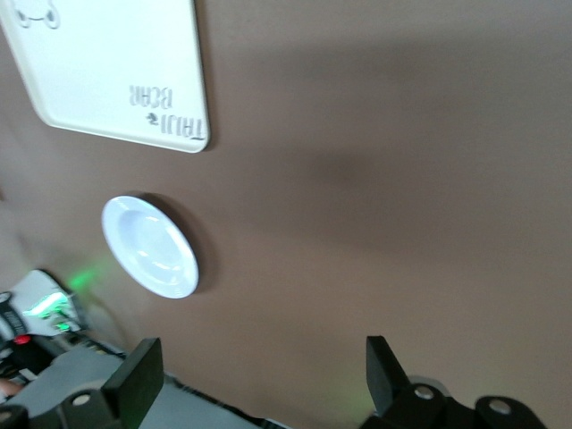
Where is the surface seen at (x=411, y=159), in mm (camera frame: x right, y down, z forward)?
(133, -61, 371)

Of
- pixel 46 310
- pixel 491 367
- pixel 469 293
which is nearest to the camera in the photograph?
pixel 469 293

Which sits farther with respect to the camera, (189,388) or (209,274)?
(189,388)

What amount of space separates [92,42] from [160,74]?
12.7 cm

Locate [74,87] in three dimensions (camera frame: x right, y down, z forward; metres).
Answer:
(-0.345, -0.208, 0.553)

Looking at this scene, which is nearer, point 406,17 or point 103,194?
point 406,17

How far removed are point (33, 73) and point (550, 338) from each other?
2.788ft

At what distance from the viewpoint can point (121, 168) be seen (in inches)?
23.81

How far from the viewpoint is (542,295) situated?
37.6cm

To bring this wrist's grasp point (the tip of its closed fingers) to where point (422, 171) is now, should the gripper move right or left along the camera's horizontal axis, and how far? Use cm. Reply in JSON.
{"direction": "right", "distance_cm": 15.5}

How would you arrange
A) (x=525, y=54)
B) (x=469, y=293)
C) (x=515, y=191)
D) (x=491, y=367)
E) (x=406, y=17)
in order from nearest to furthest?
1. (x=525, y=54)
2. (x=406, y=17)
3. (x=515, y=191)
4. (x=469, y=293)
5. (x=491, y=367)

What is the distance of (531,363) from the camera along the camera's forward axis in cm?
42.0

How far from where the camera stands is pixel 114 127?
55.6 cm

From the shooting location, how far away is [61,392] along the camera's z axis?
1223mm

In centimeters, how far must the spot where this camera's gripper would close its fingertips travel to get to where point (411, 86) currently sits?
28.8

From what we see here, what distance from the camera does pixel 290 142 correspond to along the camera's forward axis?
0.429m

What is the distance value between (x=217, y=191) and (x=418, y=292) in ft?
1.042

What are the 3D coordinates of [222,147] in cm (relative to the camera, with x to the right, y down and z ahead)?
(-9.2, -9.6, 48.0)

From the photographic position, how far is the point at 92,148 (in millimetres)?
614

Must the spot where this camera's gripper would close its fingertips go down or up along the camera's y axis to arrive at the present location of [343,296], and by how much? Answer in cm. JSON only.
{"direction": "down", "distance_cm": 5.9}

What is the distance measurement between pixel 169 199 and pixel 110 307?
502mm

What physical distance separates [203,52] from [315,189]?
8.63 inches

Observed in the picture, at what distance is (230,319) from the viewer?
67.3 centimetres

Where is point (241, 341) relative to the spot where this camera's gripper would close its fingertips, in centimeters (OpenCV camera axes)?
(-8.2, 19.3, 53.0)

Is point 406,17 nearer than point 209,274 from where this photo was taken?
Yes

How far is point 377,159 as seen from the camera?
15.28 inches

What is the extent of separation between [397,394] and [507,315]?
37.4cm
